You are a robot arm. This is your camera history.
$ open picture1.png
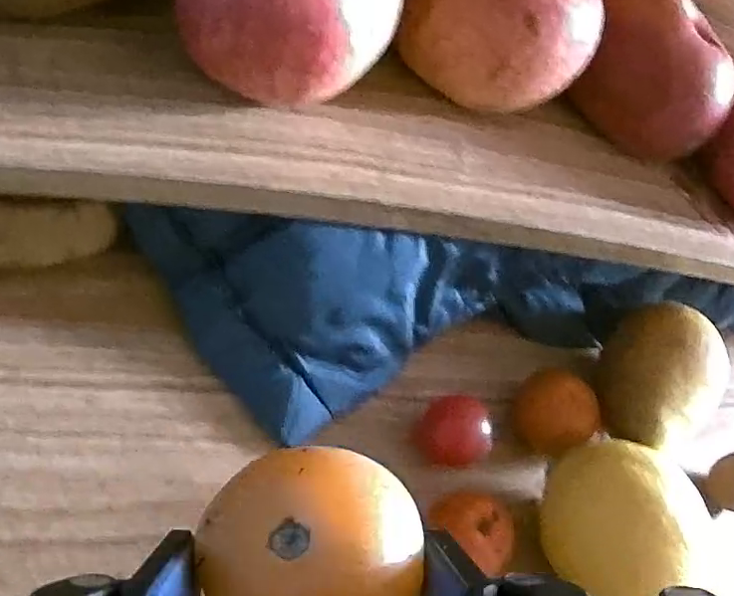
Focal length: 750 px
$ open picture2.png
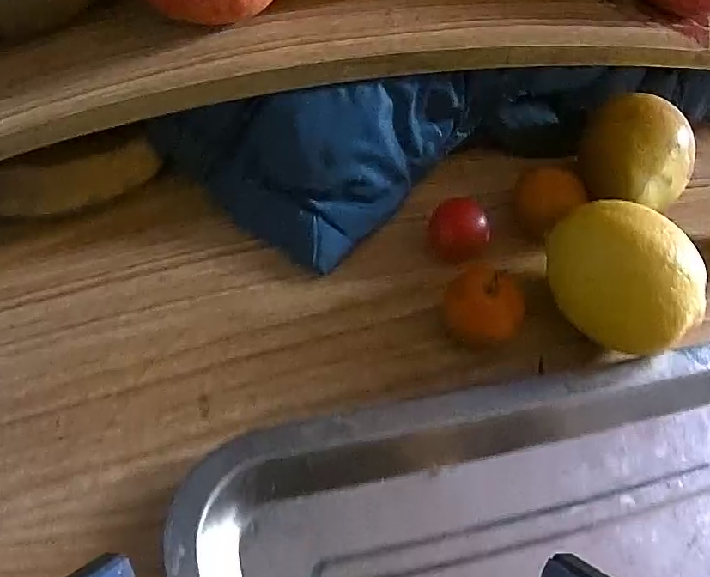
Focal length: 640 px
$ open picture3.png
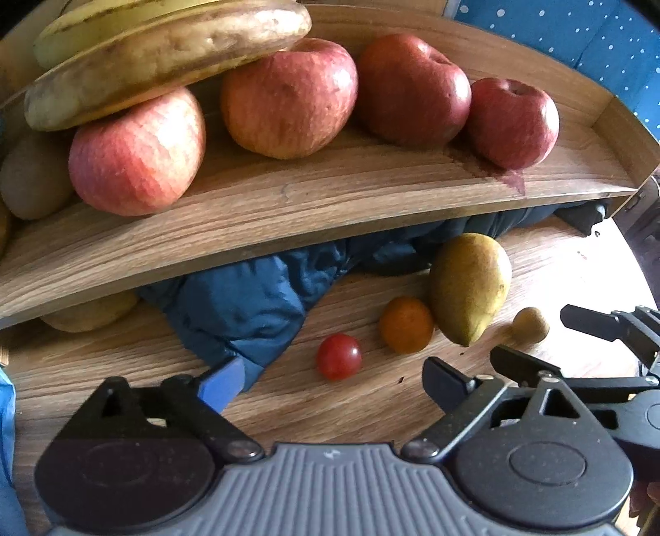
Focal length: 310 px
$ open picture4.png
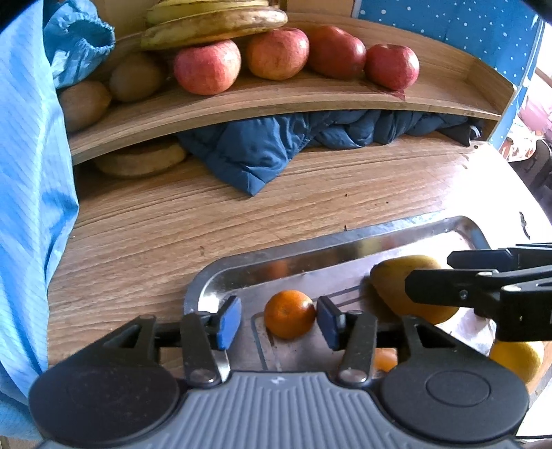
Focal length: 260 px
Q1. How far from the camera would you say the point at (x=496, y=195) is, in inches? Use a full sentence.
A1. The point at (x=496, y=195) appears at a camera distance of 10.4 inches.

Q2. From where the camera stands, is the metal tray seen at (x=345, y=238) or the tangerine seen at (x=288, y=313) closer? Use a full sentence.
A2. In the comparison between the metal tray seen at (x=345, y=238) and the tangerine seen at (x=288, y=313), the closer to the camera is the tangerine.

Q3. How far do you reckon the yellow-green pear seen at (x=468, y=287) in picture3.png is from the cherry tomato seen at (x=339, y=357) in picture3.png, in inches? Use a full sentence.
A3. The vector from the yellow-green pear seen at (x=468, y=287) in picture3.png to the cherry tomato seen at (x=339, y=357) in picture3.png has a length of 3.1 inches.

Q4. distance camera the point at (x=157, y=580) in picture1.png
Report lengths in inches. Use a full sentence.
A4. From the look of it, the point at (x=157, y=580) in picture1.png is 4.0 inches from the camera.

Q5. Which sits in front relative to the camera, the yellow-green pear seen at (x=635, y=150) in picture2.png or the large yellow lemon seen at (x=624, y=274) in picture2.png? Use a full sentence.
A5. The nearer to the camera, of the yellow-green pear seen at (x=635, y=150) in picture2.png and the large yellow lemon seen at (x=624, y=274) in picture2.png, is the large yellow lemon.

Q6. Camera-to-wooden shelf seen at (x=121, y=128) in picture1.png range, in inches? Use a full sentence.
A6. The wooden shelf seen at (x=121, y=128) in picture1.png sits 7.2 inches from the camera.

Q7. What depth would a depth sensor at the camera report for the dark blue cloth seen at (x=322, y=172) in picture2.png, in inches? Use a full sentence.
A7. The distance from the camera to the dark blue cloth seen at (x=322, y=172) in picture2.png is 9.4 inches.

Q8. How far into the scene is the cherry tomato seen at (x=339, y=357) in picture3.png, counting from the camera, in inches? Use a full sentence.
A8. The cherry tomato seen at (x=339, y=357) in picture3.png lies at roughly 6.1 inches from the camera.

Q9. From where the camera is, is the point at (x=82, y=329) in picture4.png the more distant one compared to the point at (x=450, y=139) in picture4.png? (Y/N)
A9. N

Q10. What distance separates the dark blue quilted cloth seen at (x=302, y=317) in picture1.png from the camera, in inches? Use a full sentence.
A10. The distance from the camera to the dark blue quilted cloth seen at (x=302, y=317) in picture1.png is 8.7 inches.

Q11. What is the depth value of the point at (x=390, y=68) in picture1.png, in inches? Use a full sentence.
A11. Relative to the camera, the point at (x=390, y=68) in picture1.png sits at a depth of 9.4 inches.

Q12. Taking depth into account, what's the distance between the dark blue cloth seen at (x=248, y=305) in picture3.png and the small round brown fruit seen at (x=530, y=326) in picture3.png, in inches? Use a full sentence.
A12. The real-world distance between the dark blue cloth seen at (x=248, y=305) in picture3.png and the small round brown fruit seen at (x=530, y=326) in picture3.png is approximately 7.1 inches.

